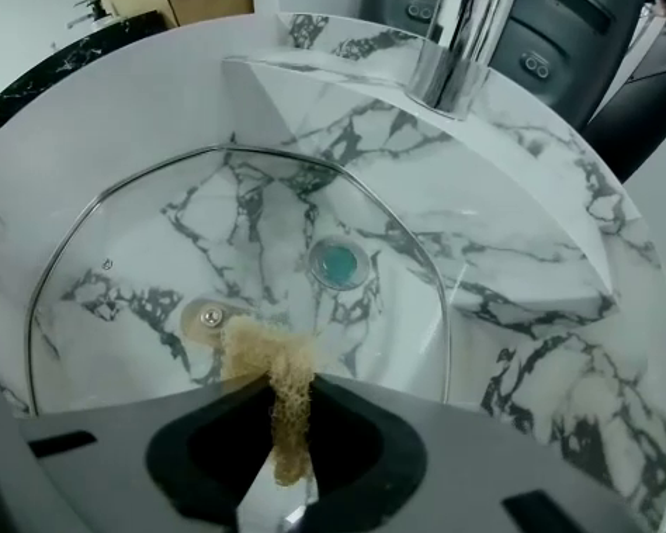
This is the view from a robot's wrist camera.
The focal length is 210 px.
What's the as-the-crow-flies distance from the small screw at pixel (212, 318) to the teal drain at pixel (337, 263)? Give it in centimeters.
about 12.1 centimeters
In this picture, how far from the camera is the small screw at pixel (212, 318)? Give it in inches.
about 4.8 inches
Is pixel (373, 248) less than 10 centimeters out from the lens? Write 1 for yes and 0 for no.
0
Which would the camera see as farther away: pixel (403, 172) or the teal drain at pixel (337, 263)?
the teal drain at pixel (337, 263)
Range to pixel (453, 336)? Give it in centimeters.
about 19.2 centimeters
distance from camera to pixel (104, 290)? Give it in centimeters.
about 13.4 centimeters
